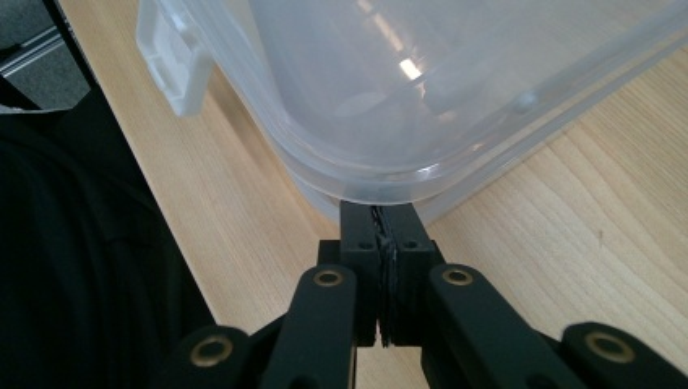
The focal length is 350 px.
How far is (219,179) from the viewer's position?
24.3cm

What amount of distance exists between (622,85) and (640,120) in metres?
0.027

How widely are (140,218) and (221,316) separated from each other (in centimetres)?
14.2

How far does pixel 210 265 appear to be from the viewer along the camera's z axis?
22.7cm

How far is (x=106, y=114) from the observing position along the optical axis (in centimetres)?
36.6

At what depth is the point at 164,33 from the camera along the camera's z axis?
0.198m

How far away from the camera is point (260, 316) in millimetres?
215

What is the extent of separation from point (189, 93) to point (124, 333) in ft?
0.609

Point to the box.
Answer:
[422,81]

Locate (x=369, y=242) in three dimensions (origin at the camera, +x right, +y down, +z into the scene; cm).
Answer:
(0.6, 1.1, 8.4)

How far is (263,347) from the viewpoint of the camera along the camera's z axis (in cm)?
6.1

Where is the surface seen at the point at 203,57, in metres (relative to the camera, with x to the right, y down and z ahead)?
(-0.067, -0.066, 0.168)

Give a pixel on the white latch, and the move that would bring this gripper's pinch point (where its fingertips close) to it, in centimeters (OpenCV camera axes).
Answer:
(174, 60), offset (-10.2, -8.1, 8.2)

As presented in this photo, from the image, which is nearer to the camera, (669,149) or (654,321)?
(654,321)

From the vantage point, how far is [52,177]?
27.7 centimetres

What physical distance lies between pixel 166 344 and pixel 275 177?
6.20 inches

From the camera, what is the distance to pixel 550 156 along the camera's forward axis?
220 millimetres

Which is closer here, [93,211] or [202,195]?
[202,195]

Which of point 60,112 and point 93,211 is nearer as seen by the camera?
point 93,211
